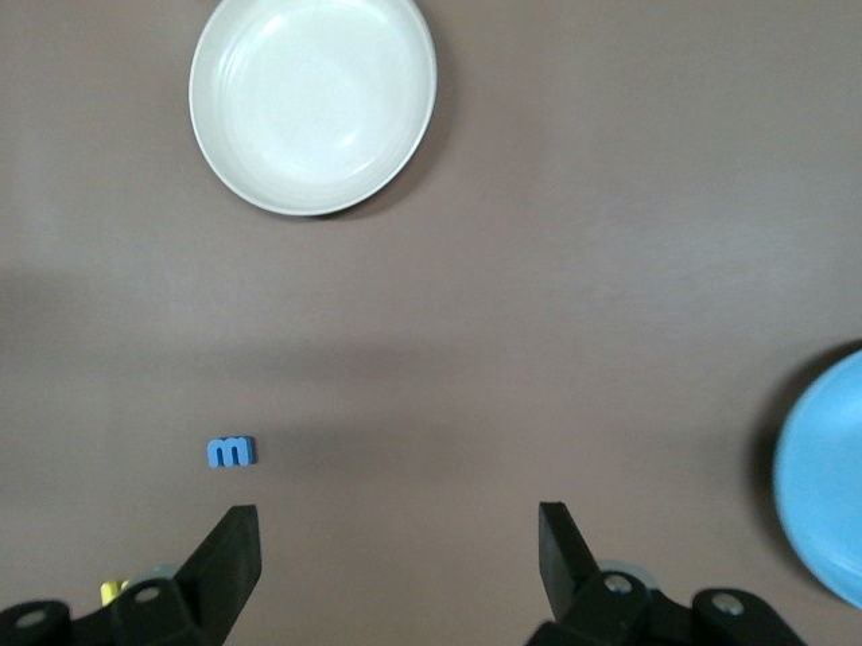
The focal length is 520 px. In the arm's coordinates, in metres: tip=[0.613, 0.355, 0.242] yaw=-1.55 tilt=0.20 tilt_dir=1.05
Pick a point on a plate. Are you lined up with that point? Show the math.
Plate: at (313, 93)
Going straight down, the gripper lands at: (470, 396)
Error right in the picture ≈ -0.124 m
Error up in the picture ≈ 0.245 m
Picture right, in the arm's axes = (cos(yaw), sin(yaw)) = (cos(-1.55), sin(-1.55)) = (0.021, -1.000)
Picture up, in the arm's axes = (-sin(yaw), cos(yaw)) = (1.000, 0.021)
Move = error right × picture right + error up × picture up = -0.124 × (0.021, -1.000) + 0.245 × (1.000, 0.021) = (0.242, 0.129) m
Goal = tip + move = (0.613, 0.355) + (0.242, 0.129) = (0.855, 0.484) m
Length of the move = √(0.242² + 0.129²) = 0.274 m
Lined up (within 0.02 m)? 0.274 ≥ 0.02, so no
